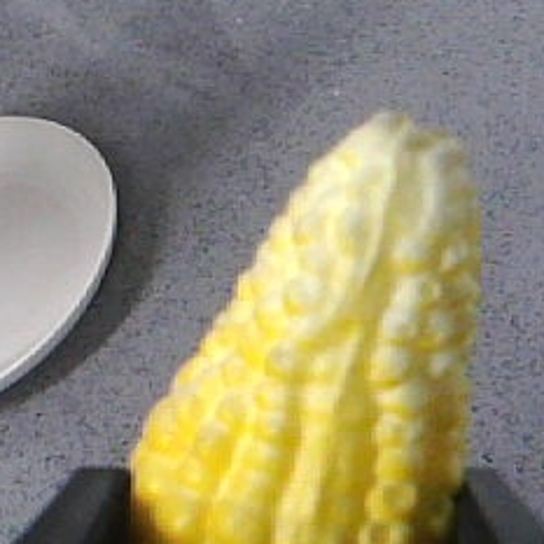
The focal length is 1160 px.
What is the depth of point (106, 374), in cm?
53.3
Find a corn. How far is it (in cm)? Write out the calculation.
Location: (302, 451)
Opposite edges: (134, 481), (449, 500)
Span in the image = sqrt((449 - 134)^2 + (500 - 481)^2) = 316 px
Physical span: about 2.9 cm
Depth = focal length * physical span / span in the image = 1160 * 2.9 / 316 = 10.6 cm
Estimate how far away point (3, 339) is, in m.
0.562
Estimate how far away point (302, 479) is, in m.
0.101
